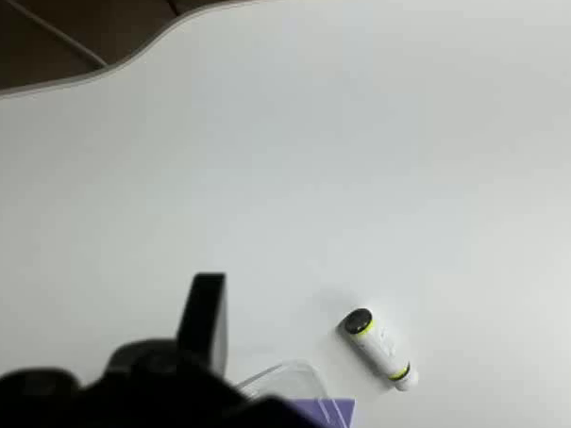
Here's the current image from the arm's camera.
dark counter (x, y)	Not in frame.
the spot at (98,103) depth (from camera)	0.443m.
the white table located at (509,128) z distance from camera	0.504m.
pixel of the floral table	No floral table in this image.
